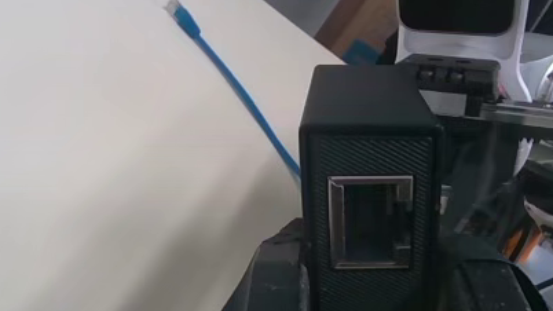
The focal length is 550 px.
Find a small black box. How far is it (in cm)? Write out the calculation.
Location: (370, 136)
Edge pixels: (306, 255), (434, 255)
Size in pixels = 434 - 306 = 128 px
Real size ~ 2.0 cm
Distance from the camera = focal length * real size / size in pixels = 550 * 2.0 / 128 = 8.6 cm
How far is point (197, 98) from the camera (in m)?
0.398
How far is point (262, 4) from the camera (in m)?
0.661
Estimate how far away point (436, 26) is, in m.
0.184
